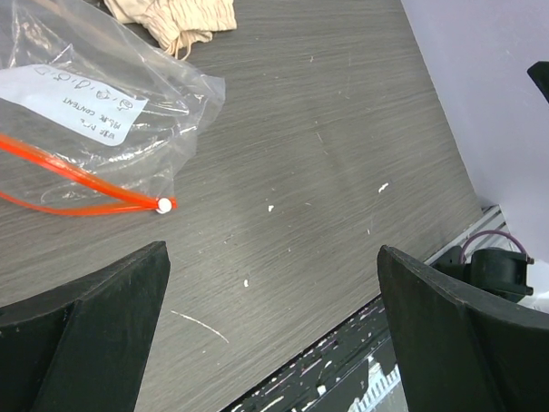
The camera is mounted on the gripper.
The surface at (x=441, y=151) to the surface at (x=515, y=289), how far? Roughly is fine.
~33 cm.
Which lies at a shorter distance from the camera: the surface at (x=515, y=289) or the surface at (x=172, y=372)?
The surface at (x=172, y=372).
What's the range from the camera to the surface at (x=441, y=151)? Roughly is fine.
~74 cm.
Give an estimate of the distance between the surface at (x=36, y=266) and the surface at (x=73, y=389). Roughly is fine.
~32 cm.
Report the depth value at the surface at (x=369, y=133). Roughly is fine.
~63 cm.
